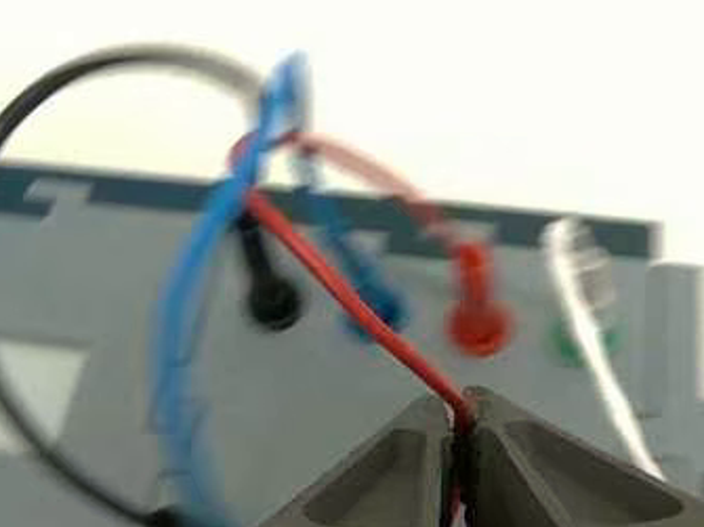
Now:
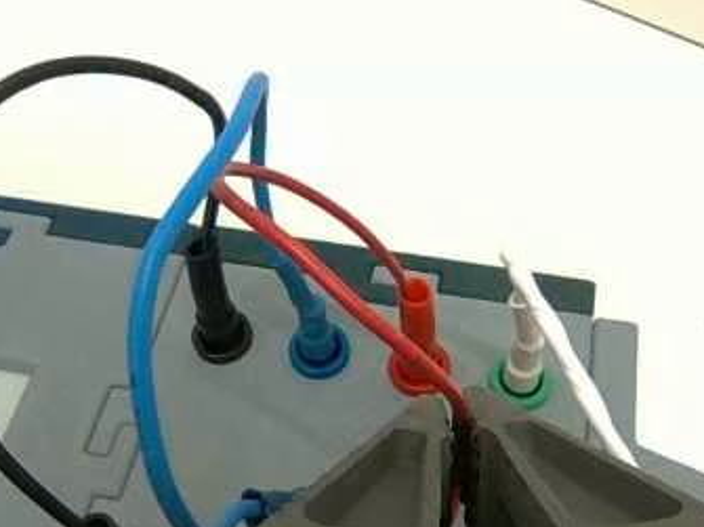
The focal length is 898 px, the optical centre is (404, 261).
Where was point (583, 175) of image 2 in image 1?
[633, 89]
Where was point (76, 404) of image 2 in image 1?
[135, 380]
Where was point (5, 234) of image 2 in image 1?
[46, 205]
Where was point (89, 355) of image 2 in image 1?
[142, 329]
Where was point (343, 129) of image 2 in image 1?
[380, 55]
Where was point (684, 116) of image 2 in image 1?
out of view
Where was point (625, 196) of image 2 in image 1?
[678, 109]
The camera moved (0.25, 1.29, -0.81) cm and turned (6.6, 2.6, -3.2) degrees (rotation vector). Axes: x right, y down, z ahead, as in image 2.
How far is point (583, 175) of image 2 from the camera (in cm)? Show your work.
Same point in image 1: (633, 89)
Lens distortion: small
Corrected for the turn = (633, 89) rotated by (-6.6, -2.6, 3.2) degrees = (593, 207)
Shift in y = 207 - 175 = 32 px
Pixels from centre = 207 - 261 = -54 px
Depth = (focal length · move down - pixels from centre · move ahead) / shift = (898 · 1.29 - (-54) · (-0.81)) / 32 = (1158.42 - 43.74) / 32 = 1114.68 / 32 = 34.8 cm
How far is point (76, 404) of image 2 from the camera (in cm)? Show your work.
Same point in image 1: (135, 380)
Lens distortion: small
Corrected for the turn = (135, 380) rotated by (-6.6, -2.6, 3.2) degrees = (74, 473)
Shift in y = 473 - 404 = 69 px
Pixels from centre = 473 - 261 = 212 px
Depth = (focal length · move down - pixels from centre · move ahead) / shift = (898 · 1.29 - 212 · (-0.81)) / 69 = (1158.42 - (-171.72)) / 69 = 1330.14 / 69 = 19.3 cm
